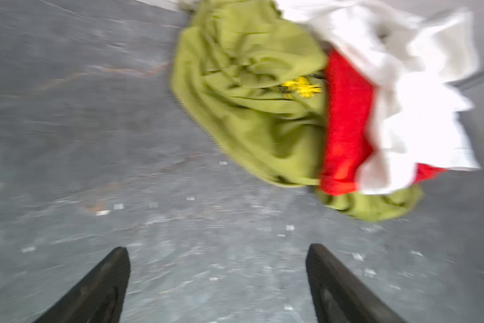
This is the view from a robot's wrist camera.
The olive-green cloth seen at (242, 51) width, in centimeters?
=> I'd say 18.6 cm.
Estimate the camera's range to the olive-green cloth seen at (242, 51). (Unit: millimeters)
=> Somewhere near 254 mm.
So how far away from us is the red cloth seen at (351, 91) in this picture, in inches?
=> 9.0 in from the camera.
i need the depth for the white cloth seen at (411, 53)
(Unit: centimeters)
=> The depth is 22.7 cm.
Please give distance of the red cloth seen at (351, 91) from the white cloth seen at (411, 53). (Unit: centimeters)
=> I get 7.2 cm.
